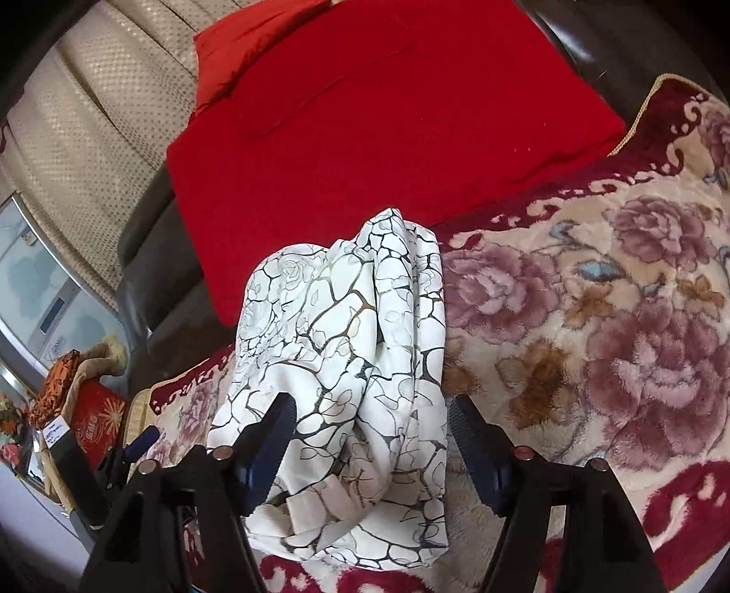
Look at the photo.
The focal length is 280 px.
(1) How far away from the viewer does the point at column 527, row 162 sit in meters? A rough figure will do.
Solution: 0.31
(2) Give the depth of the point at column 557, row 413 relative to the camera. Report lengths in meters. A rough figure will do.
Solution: 0.14
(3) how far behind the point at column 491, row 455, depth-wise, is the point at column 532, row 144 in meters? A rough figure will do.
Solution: 0.23
